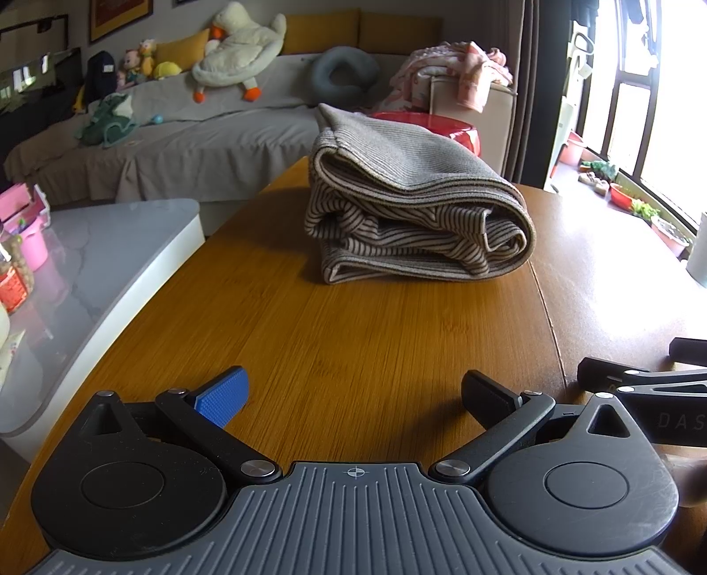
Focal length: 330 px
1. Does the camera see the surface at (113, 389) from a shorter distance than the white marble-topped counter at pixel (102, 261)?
Yep.
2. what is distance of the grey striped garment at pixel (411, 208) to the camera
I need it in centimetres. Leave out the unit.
20.8
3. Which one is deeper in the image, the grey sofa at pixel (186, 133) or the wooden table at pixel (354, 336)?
grey sofa
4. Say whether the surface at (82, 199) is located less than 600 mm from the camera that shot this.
Nope.
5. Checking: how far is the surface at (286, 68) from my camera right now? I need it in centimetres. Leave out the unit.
127.9
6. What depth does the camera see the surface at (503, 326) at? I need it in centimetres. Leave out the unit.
19.4
